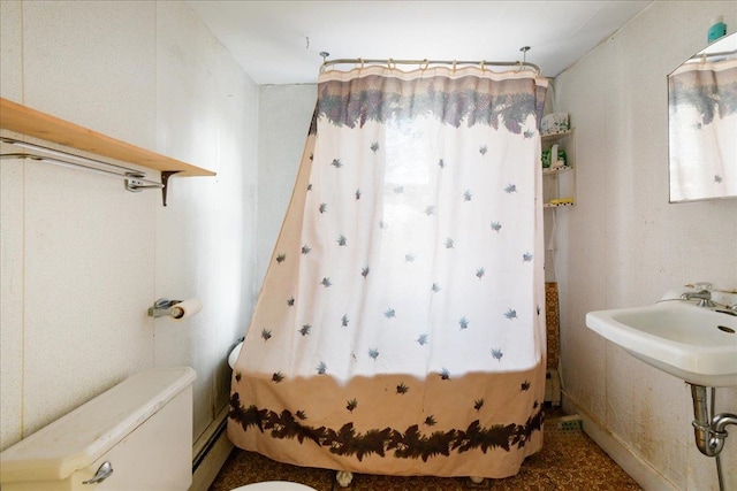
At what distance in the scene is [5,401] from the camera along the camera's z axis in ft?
2.59

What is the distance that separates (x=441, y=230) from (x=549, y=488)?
4.47 feet

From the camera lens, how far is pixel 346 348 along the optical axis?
164 cm

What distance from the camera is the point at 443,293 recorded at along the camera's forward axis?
1658 mm

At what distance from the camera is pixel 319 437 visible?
1604 mm

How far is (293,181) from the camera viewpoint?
2.44 m

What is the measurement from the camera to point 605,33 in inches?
70.6

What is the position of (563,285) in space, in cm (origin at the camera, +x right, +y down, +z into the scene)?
(135, 28, 226)

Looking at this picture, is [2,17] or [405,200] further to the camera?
[405,200]

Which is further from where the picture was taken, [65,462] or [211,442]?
[211,442]

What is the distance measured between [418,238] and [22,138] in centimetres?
143

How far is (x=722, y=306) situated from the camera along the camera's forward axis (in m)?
1.22

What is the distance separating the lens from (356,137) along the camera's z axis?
5.51 ft

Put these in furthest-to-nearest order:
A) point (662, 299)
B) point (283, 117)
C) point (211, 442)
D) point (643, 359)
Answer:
point (283, 117) > point (211, 442) > point (662, 299) > point (643, 359)

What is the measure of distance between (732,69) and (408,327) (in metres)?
1.58

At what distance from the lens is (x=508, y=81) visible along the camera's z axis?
1677mm

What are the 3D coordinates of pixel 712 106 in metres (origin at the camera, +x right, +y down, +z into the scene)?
(1.30, -0.53, 1.23)

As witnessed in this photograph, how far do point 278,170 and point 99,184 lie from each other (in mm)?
1450

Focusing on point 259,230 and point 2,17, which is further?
point 259,230

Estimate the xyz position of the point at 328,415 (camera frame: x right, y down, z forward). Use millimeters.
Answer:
(-194, 834, 1599)

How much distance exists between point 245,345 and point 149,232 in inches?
28.6

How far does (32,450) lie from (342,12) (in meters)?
1.92

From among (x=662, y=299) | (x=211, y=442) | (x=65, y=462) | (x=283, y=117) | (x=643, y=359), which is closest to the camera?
(x=65, y=462)
